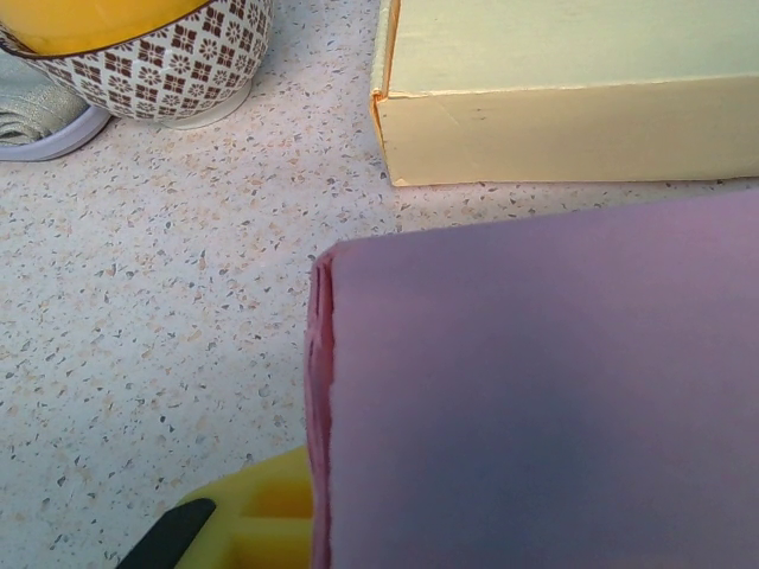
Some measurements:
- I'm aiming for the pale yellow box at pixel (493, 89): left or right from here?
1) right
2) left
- 1
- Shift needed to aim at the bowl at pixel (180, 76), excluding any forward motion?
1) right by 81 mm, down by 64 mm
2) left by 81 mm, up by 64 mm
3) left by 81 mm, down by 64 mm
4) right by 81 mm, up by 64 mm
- 2
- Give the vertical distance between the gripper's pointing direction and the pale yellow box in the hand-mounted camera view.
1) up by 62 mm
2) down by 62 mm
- 1
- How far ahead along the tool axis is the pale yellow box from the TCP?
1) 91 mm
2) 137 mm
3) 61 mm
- 1
